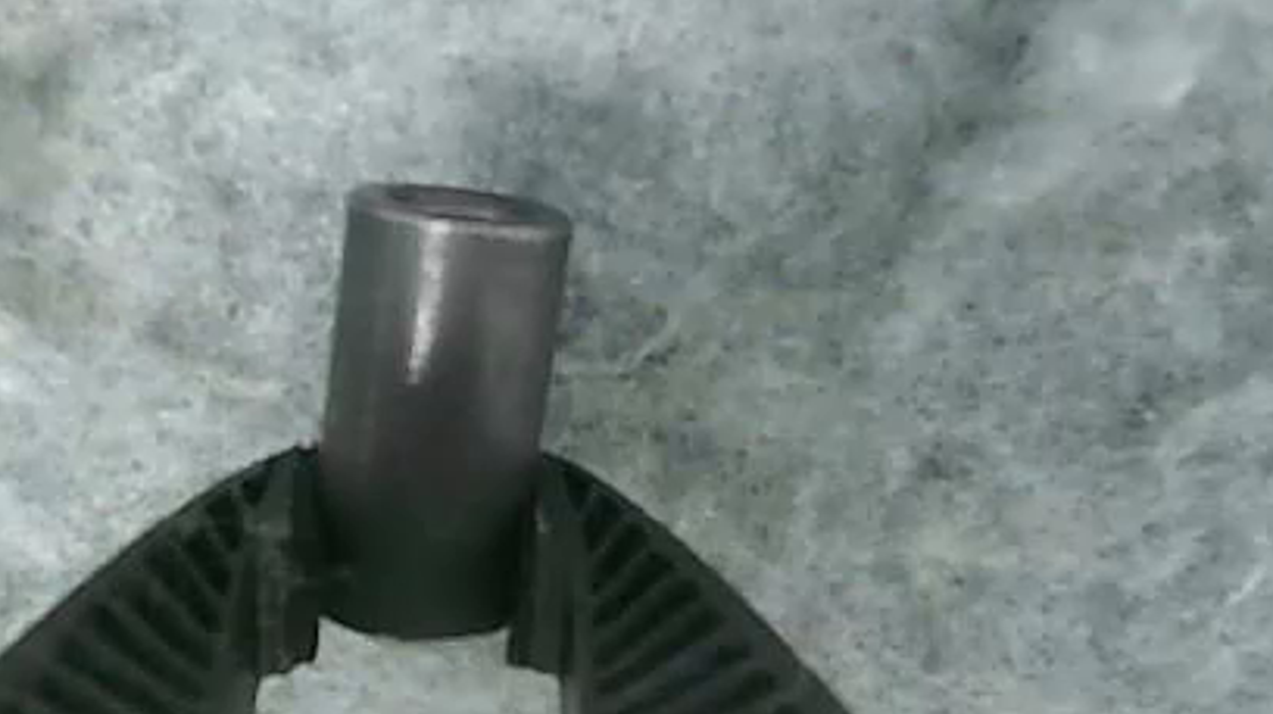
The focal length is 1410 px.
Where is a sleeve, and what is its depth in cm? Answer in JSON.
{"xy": [438, 363], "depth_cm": 11.3}
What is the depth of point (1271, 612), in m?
0.137
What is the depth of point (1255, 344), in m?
0.132
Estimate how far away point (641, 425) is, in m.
0.132
